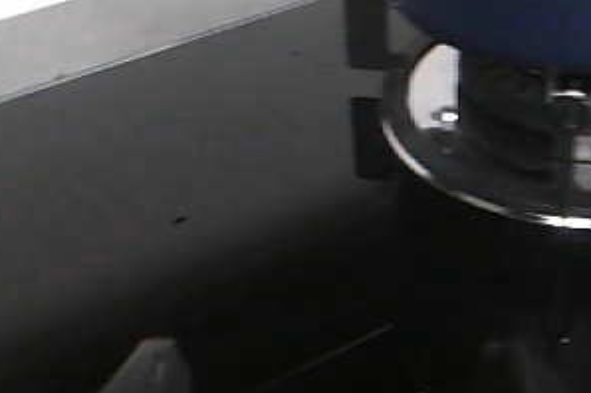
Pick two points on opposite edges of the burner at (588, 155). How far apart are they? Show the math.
Real size ≈ 5.7 cm
Edges: (587, 229), (590, 78)
Apparent size = √((590 − 587)² + (229 − 78)²) = 151 px
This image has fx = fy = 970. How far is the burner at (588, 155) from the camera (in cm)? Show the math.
Depth = focal length × real size / apparent size = 970 × 5.7 / 151 = 36.6 cm
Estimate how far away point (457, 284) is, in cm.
35.6
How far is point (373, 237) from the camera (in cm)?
38.1
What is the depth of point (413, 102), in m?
0.434
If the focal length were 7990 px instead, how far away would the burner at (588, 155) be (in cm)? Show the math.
Depth = focal length × real size / apparent size = 7990 × 5.7 / 151 = 301.6 cm
